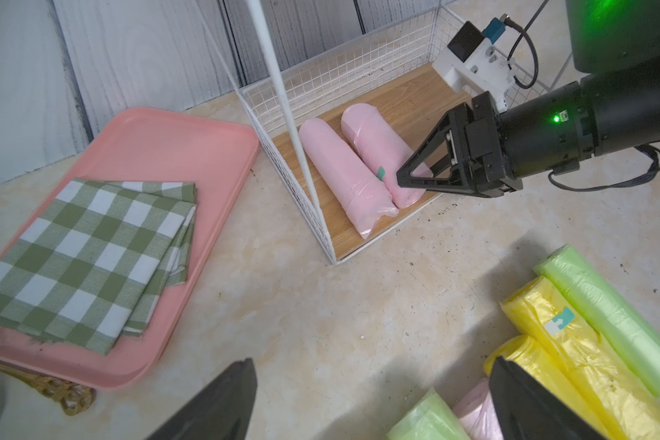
1. can u tell if the bottom board at column 417, row 97 is left or right of gripper
Right
2. Up or down from the gripper's aim in the wrist cam: how far to the pink tray at column 154, row 145?
Up 1.6 centimetres
3. What's the depth to the pale pink roll at column 363, row 195?
About 26.0 centimetres
4. With 75 centimetres more along my pointing direction, would I still be short of the bottom board at column 417, row 97? Reply YES or NO.
NO
5. Please tell me the depth of the pink tray at column 154, row 145 as seen from the camera.
About 34.9 centimetres
6. Is the pink tray at column 154, row 145 right of the gripper or left of it?
Left
7. By how much, and which way, is the green roll at column 649, row 355 off to the side of the gripper?
Right 23.2 centimetres
